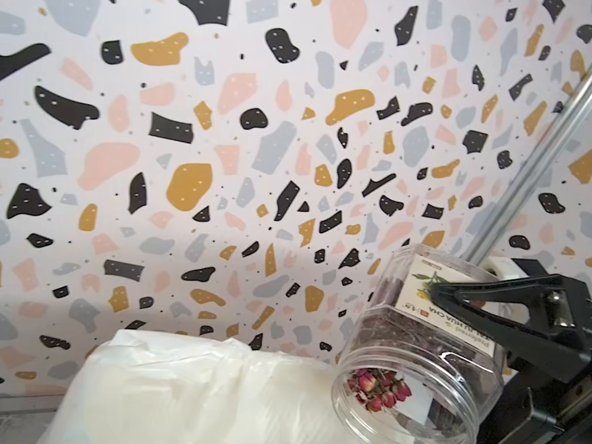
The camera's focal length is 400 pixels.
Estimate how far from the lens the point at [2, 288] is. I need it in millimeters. 402mm
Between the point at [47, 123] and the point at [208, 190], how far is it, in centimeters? 19.4cm
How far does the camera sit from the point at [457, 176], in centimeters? 75.6cm
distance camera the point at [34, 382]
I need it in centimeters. 48.2cm
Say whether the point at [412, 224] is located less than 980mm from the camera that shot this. yes
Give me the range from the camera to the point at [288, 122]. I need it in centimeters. 52.4cm
